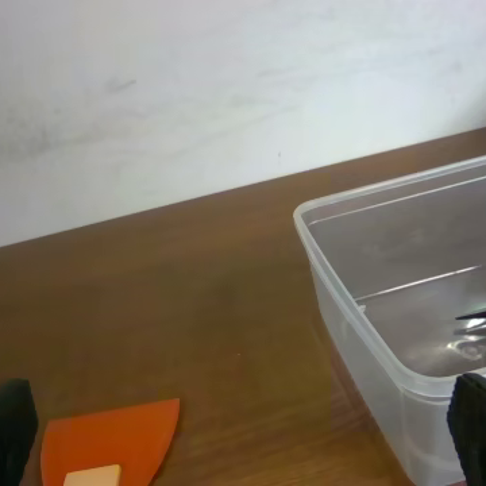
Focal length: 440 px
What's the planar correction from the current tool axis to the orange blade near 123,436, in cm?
left: 8.2 / down: 17.4
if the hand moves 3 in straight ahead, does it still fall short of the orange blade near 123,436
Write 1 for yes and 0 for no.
1
